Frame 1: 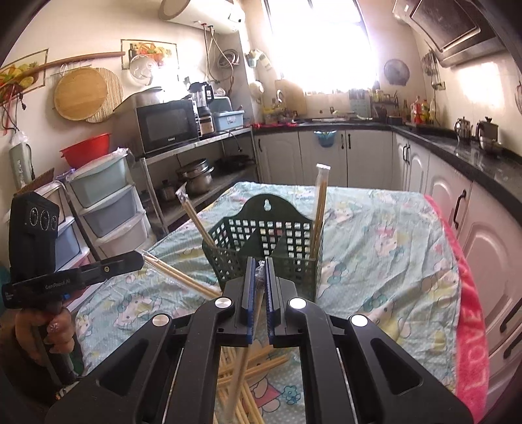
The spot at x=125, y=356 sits 4.2 cm from the camera.
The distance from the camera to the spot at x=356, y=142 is 142.8 cm.
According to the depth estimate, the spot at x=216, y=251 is 29.8 cm from the camera.
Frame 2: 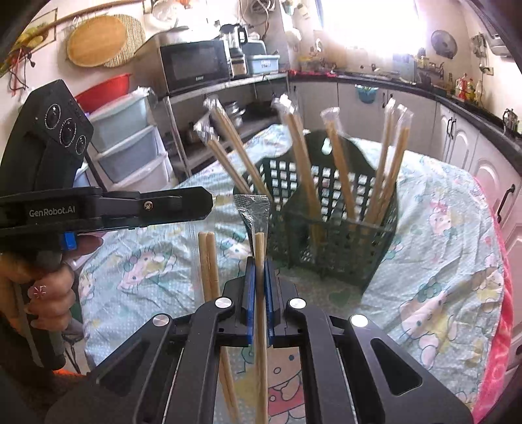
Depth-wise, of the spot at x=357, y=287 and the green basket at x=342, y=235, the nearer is the green basket at x=342, y=235.
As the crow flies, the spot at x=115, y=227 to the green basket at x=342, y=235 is 18.3 cm.
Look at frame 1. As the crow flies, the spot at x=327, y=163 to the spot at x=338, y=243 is 137.8 cm.
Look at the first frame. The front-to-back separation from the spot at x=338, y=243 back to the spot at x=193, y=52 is 95.7 cm.
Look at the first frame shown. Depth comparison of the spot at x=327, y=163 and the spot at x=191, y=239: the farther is the spot at x=327, y=163.
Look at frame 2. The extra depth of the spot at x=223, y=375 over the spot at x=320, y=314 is 2.5 cm.
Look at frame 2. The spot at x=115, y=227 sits 7.7 cm from the camera.
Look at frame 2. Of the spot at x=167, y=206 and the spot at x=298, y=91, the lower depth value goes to the spot at x=167, y=206.
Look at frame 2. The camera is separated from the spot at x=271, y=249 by 26.9 cm.
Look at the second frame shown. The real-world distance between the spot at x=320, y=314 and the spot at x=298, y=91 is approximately 180.0 cm.
